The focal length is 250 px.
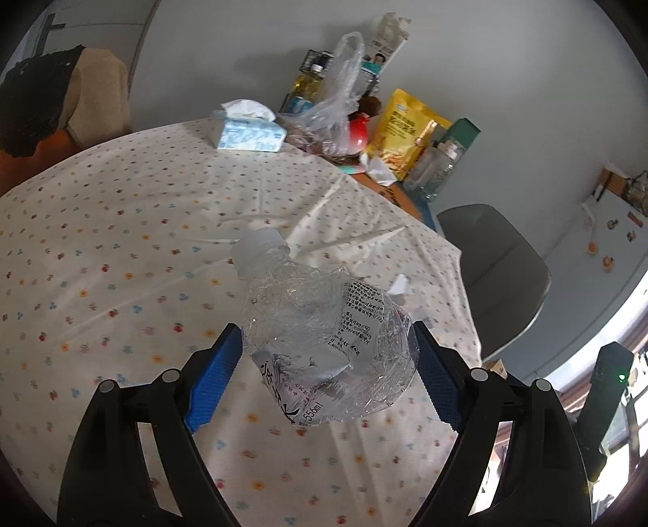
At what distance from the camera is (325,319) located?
4.15 inches

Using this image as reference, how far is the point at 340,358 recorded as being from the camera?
9.7cm

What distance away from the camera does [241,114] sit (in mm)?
397

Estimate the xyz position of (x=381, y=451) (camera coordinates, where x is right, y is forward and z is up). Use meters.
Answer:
(0.047, 0.155, -0.157)

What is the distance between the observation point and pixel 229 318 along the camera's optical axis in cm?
18.9

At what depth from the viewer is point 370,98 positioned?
0.768 meters

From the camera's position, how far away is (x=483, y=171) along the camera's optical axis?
2.733 ft

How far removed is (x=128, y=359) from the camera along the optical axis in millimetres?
122

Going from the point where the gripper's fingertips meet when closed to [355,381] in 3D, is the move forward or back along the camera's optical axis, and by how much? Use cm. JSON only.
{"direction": "back", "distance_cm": 3.9}

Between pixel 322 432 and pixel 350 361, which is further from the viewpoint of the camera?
pixel 322 432

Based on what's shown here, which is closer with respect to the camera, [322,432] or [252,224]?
[322,432]

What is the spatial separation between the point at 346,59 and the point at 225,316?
66.4 cm

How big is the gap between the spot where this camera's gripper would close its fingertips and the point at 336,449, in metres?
0.107

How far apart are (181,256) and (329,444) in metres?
0.204

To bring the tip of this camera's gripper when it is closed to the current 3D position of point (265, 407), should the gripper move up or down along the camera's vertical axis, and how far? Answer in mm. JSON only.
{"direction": "down", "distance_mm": 69}

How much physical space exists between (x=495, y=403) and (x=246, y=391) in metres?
0.154

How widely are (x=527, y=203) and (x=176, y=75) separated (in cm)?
186.4

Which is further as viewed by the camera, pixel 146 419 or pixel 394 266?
pixel 394 266

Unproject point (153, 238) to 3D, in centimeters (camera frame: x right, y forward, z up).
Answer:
(-16.6, 20.2, 2.1)

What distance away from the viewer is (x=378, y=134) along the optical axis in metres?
0.695

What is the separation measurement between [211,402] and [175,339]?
10.1 cm

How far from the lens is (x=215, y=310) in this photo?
0.613 ft

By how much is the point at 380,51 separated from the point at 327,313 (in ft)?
3.122

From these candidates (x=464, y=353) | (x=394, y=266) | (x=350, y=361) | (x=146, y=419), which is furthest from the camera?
(x=394, y=266)

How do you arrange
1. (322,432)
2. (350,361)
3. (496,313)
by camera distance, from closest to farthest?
1. (350,361)
2. (322,432)
3. (496,313)

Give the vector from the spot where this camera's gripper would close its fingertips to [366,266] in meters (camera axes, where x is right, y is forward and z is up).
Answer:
(0.058, 0.204, 0.025)

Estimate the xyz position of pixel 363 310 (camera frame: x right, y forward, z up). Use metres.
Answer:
(0.018, 0.108, -0.022)
